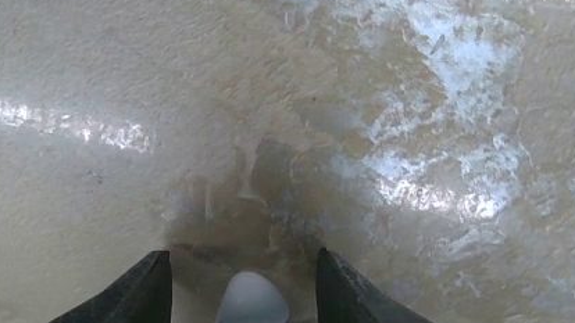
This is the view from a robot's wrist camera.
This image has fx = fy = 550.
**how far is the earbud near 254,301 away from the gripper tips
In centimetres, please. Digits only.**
1.3

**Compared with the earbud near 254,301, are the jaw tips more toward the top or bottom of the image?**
top

